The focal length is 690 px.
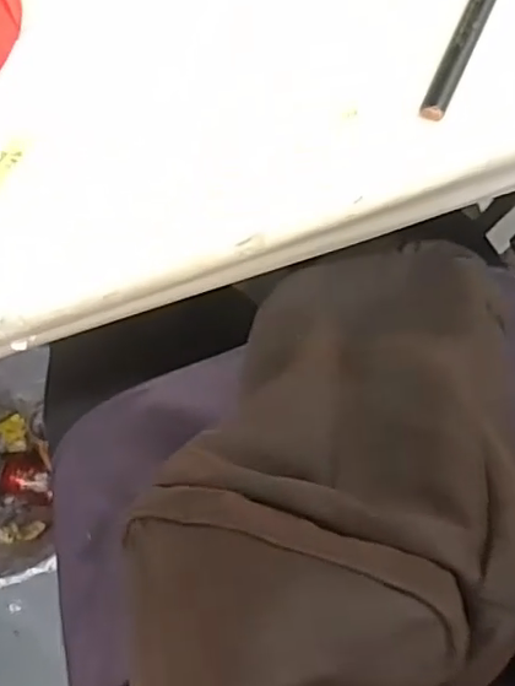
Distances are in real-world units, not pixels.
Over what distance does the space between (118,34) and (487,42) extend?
0.151m

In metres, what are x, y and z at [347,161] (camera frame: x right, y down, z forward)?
(0.037, -0.073, 0.286)

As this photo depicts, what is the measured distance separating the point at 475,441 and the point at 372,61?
15.9 cm

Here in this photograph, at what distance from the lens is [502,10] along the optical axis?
0.931ft

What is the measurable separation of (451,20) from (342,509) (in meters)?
0.208

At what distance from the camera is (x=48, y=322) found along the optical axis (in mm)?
282

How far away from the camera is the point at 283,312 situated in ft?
1.025

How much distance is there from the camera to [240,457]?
215mm

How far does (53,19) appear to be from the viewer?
29.8 centimetres

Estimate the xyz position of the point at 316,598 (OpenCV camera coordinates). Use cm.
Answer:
(1.4, 6.1, 16.1)

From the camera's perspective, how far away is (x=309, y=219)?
0.284m

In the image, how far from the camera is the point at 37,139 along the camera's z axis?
287 millimetres

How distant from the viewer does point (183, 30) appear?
0.974 feet

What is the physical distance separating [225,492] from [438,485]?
6.5 cm

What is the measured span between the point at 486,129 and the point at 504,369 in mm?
96

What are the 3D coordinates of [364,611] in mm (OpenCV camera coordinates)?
(25, 64, 159)

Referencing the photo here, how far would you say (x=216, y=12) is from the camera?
0.971ft
